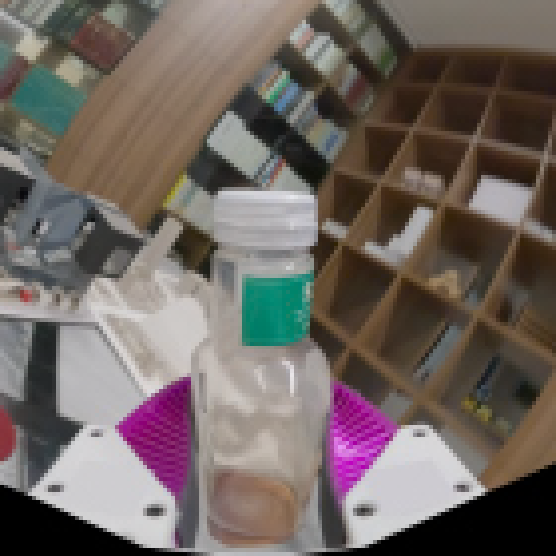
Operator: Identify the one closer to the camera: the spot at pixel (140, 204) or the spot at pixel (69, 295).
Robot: the spot at pixel (69, 295)
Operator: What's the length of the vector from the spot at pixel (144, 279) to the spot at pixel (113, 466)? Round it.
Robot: 1.00 m
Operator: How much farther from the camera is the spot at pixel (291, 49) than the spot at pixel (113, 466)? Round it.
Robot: 2.04 m
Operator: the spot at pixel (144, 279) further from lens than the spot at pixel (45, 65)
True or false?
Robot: false
